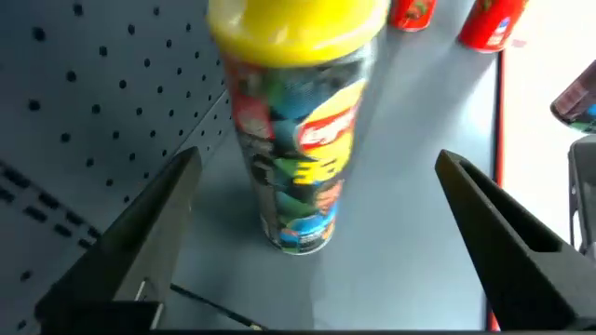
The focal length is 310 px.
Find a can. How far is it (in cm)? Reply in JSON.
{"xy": [414, 17], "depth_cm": 46.1}
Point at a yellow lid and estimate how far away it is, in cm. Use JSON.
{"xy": [276, 33], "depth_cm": 11.1}
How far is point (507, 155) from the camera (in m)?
0.334
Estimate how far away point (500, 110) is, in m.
0.370
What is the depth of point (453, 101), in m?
0.381
